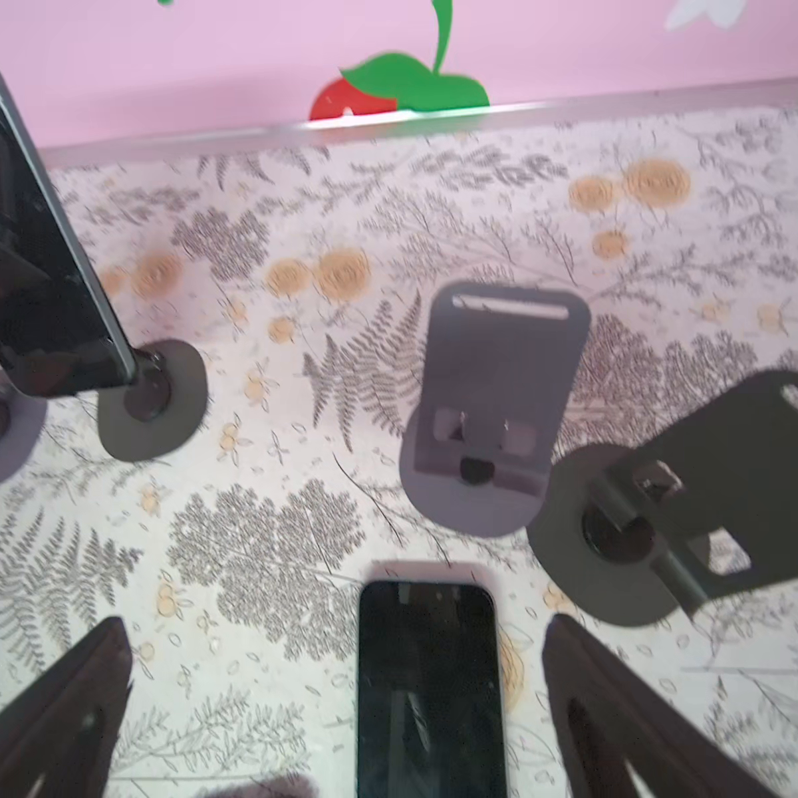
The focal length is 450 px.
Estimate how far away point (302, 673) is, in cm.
24.2
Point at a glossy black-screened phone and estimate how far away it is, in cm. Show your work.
Location: (430, 702)
Endpoints: (358, 689), (500, 689)
Size in the image = 500 - 358 = 142 px
Real size ≈ 7.0 cm
Depth = focal length · real size / size in the image = 450 · 7.0 / 142 = 22.2 cm
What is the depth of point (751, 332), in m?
0.256
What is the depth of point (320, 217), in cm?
33.7
